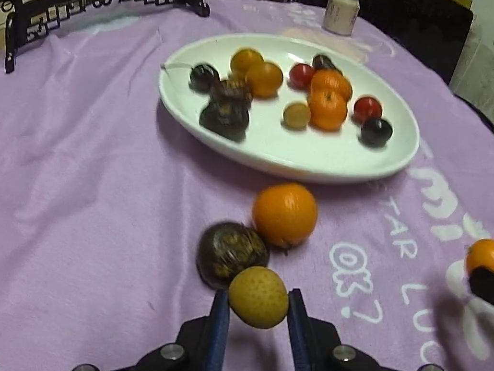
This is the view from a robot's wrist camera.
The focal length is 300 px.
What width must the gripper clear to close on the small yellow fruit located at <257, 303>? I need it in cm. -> 2.3
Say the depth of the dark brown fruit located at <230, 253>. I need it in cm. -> 15.5
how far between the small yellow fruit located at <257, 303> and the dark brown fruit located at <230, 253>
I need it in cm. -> 5.1
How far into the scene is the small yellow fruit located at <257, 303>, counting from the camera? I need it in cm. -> 10.8
